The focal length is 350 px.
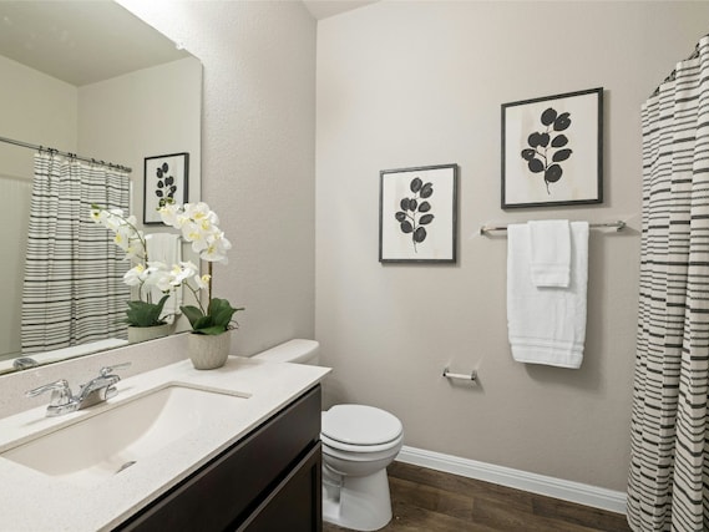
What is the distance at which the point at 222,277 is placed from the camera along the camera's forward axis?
1.51 meters

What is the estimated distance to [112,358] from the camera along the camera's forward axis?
3.59ft

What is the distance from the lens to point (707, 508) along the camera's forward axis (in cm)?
99

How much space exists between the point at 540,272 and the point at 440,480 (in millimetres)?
1226

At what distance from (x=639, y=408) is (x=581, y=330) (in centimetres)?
37

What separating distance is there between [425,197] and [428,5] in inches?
41.9

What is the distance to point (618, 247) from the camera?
1.58 meters

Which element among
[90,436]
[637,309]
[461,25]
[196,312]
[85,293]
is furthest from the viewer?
[461,25]

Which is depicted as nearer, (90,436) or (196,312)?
(90,436)

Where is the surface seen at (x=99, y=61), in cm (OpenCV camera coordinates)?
(-78, -63, 110)

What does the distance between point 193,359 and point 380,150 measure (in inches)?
58.5

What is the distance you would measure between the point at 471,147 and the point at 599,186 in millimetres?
637

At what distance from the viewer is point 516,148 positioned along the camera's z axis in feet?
5.69

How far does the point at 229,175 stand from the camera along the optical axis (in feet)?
5.12

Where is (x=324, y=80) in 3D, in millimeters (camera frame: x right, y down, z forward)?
(-186, -1176, 2214)

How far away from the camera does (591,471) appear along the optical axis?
1.65 meters

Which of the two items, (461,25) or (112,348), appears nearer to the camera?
(112,348)

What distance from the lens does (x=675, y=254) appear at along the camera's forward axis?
1.10 m

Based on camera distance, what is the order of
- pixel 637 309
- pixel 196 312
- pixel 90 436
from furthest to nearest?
pixel 637 309, pixel 196 312, pixel 90 436

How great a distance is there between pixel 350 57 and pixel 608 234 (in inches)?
68.8

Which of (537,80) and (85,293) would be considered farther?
(537,80)

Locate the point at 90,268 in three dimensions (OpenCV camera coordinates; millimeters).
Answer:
(-779, 8, 1060)

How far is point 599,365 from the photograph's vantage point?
1626mm
